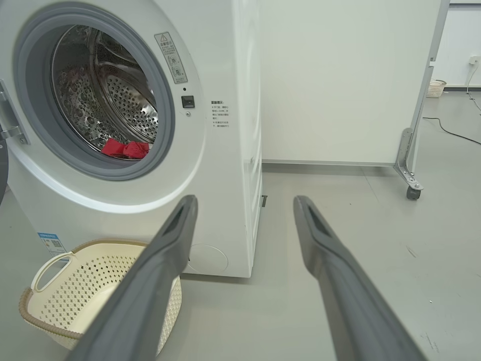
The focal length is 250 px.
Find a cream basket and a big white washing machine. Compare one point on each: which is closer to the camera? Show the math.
Cream basket: at (61, 306), depth ≈ 50.8 cm
Big white washing machine: at (132, 71), depth ≈ 69.8 cm
Compare the depths: 50.8 < 69.8
Answer: cream basket
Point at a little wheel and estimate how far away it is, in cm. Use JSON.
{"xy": [413, 194], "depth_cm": 86.2}
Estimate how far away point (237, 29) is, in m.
0.339
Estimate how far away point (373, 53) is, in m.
0.798
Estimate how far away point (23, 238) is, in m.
0.800
